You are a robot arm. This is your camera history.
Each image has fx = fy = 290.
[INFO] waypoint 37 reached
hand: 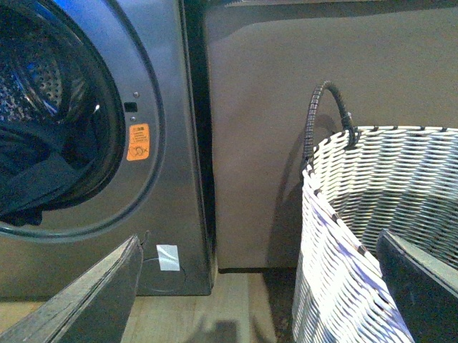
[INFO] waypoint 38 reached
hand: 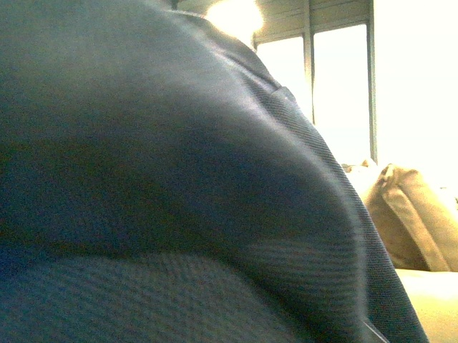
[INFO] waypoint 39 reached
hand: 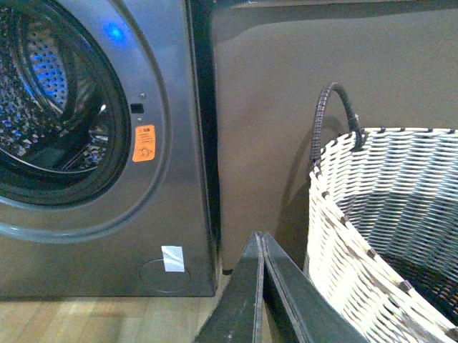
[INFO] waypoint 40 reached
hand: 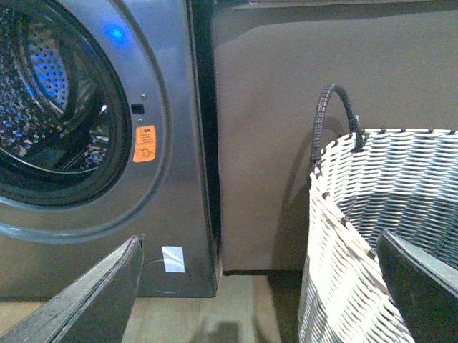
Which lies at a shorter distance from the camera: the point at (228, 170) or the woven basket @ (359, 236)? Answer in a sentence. The woven basket @ (359, 236) sits closer.
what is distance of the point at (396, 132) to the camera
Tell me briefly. 43.7 centimeters or so.
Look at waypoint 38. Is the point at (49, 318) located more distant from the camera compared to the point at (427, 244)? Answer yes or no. No
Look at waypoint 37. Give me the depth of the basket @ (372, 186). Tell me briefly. Depth: 49.7 centimeters.
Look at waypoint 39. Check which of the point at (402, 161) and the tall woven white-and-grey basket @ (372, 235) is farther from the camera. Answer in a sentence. The tall woven white-and-grey basket @ (372, 235) is the more distant one.
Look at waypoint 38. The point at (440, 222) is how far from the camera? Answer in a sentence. It's about 56.6 centimeters away.
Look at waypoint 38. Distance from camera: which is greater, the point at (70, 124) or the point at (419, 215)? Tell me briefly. Probably the point at (419, 215).
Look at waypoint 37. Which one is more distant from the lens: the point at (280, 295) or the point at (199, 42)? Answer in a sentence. That would be the point at (280, 295).
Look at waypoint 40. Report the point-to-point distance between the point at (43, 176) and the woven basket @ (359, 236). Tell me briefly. Close to 60.7 centimeters.
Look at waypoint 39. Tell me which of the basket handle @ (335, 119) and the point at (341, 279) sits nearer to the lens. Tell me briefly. Should be the point at (341, 279).
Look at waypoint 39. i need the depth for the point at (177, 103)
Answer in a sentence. That's 41.9 centimeters.
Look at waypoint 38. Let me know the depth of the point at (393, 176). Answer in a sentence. Its depth is about 60.4 centimeters.
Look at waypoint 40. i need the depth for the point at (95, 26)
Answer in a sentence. It's about 36.7 centimeters away.
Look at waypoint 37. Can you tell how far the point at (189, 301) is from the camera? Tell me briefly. Maybe 66.7 centimeters.
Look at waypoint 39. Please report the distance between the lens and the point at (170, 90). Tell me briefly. 40.9 centimeters.
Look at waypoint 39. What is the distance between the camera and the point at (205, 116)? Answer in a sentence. I'd say 48.1 centimeters.
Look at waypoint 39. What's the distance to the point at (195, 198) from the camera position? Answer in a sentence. The point at (195, 198) sits about 50.9 centimeters away.
